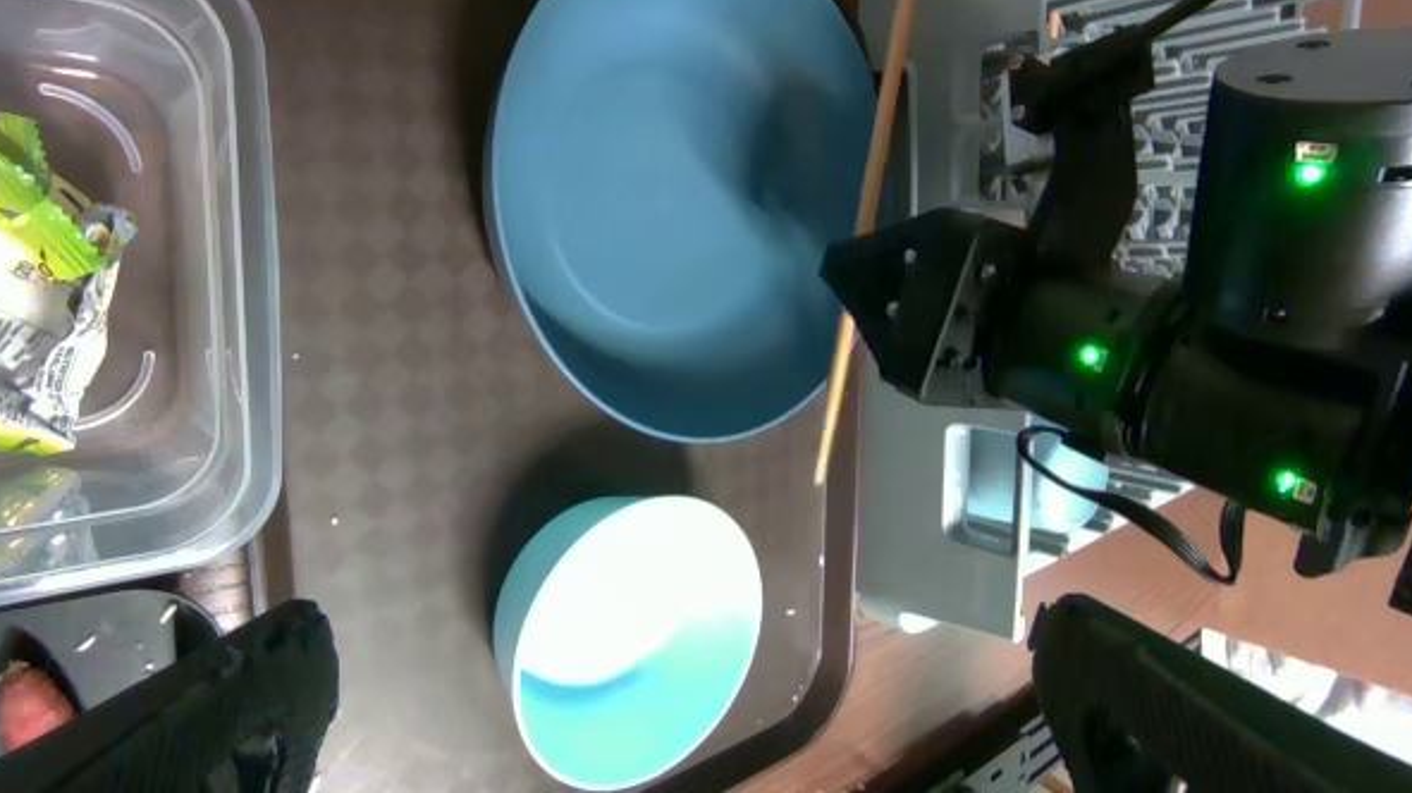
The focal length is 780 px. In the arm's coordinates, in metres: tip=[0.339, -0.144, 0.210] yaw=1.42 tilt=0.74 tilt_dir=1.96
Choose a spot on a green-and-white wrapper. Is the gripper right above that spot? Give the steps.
Green-and-white wrapper: at (8, 268)
Going straight down, the gripper lands at: (287, 408)
Gap right in the picture ~ -0.070 m
Gap up in the picture ~ 0.046 m
Picture right, in the arm's axes = (cos(yaw), sin(yaw)) = (cos(1.42), sin(1.42)) = (0.150, 0.989)
Picture up, in the arm's axes = (-sin(yaw), cos(yaw)) = (-0.989, 0.150)
Move = gap right * picture right + gap up * picture up = -0.070 * (0.150, 0.989) + 0.046 * (-0.989, 0.150) = (-0.056, -0.062) m
Target = tip + move = (0.339, -0.144) + (-0.056, -0.062) = (0.283, -0.206) m
Length of the move = sqrt((-0.056)**2 + (-0.062)**2) = 0.084 m
Lined up (within 0.02 m)? 0.084 >= 0.02, so no
